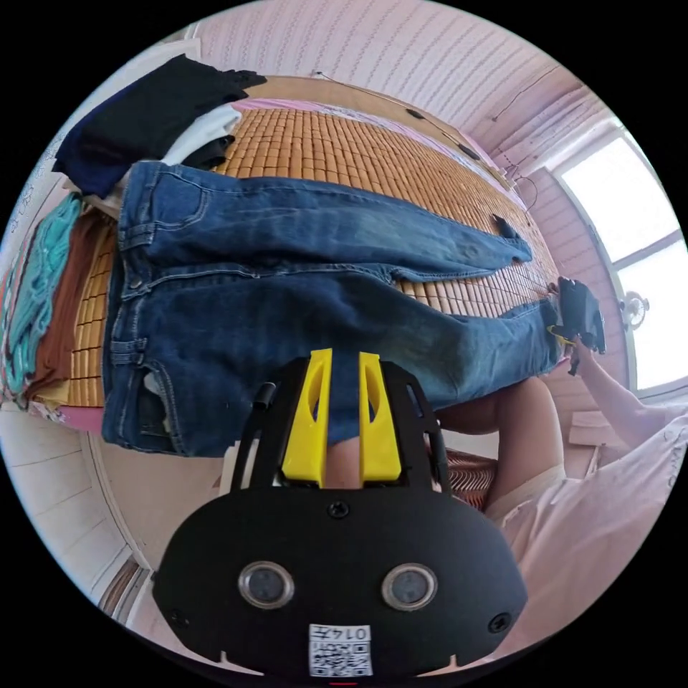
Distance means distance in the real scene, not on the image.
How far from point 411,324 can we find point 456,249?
25.5 cm

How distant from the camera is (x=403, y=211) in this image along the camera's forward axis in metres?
0.321

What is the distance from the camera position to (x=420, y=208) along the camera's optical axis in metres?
0.352

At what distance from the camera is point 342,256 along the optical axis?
249 mm

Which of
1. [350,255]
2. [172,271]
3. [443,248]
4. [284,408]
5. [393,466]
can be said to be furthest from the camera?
[443,248]

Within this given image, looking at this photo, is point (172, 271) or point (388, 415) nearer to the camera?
point (388, 415)

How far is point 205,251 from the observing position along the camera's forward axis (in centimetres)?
18.9

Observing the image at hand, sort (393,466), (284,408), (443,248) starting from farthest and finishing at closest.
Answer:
(443,248) → (284,408) → (393,466)

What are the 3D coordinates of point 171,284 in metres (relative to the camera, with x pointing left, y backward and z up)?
(0.199, -0.173, 0.076)

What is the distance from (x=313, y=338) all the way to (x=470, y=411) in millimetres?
523

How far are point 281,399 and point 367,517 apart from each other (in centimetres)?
6.0

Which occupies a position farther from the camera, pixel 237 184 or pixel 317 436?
pixel 237 184

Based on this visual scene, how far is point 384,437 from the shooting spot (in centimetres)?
7.2

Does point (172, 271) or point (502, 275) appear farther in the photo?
point (502, 275)

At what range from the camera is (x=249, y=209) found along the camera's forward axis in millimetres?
217

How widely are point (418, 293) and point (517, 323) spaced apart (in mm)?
306

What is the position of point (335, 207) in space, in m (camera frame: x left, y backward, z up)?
(0.014, -0.263, 0.219)

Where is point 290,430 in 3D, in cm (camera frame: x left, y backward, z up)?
(2.1, -7.4, -3.1)

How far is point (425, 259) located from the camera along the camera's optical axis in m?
0.306

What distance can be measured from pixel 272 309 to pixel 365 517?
0.648ft

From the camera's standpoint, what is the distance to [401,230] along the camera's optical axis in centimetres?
30.2

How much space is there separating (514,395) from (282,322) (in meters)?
0.563

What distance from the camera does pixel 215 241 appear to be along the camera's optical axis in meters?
0.194
